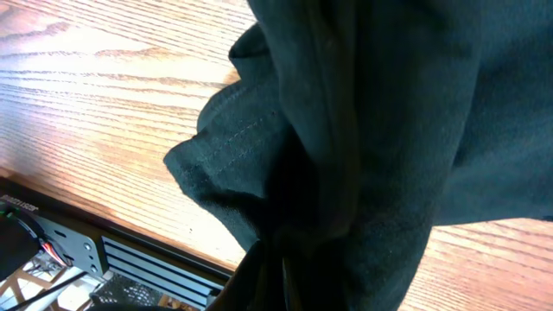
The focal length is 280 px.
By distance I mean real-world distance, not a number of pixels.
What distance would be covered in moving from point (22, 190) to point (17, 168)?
0.087 feet

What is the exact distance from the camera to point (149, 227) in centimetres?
29.1

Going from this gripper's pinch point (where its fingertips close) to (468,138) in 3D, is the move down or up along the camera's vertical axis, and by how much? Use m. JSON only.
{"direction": "up", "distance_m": 0.044}

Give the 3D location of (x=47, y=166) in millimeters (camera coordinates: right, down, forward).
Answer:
(-237, 13, 291)

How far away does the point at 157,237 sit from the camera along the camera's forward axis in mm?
294

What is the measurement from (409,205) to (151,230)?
9.99 inches

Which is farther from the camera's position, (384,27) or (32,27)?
(32,27)

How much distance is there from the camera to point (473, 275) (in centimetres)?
20.3

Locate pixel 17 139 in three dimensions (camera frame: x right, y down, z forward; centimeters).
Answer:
(-26.3, -1.5, 28.4)

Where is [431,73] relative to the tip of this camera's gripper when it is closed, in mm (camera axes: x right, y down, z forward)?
(77, -74, 41)

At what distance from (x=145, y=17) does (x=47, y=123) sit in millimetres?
160

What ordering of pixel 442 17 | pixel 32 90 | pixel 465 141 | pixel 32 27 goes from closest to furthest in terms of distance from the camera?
pixel 442 17 < pixel 465 141 < pixel 32 27 < pixel 32 90

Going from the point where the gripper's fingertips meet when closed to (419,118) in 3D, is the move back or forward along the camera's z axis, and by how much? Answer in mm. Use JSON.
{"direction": "forward", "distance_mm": 42}

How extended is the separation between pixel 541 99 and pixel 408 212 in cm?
9.2

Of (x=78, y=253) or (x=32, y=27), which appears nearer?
(x=32, y=27)

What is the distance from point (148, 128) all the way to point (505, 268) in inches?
11.11

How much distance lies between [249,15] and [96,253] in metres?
0.287

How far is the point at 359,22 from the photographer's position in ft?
0.464

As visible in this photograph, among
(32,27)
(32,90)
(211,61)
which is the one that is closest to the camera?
(211,61)

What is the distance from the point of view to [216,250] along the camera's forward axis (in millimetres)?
276

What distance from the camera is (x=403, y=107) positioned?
0.452ft

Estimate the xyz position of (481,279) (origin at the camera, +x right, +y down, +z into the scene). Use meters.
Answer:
(0.152, 0.092, 0.203)

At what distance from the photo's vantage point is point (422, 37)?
0.134 meters

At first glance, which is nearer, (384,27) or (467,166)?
(384,27)

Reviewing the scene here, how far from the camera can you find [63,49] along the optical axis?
21.2cm

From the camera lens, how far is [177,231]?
279 millimetres

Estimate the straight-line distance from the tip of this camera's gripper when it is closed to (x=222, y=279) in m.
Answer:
0.211
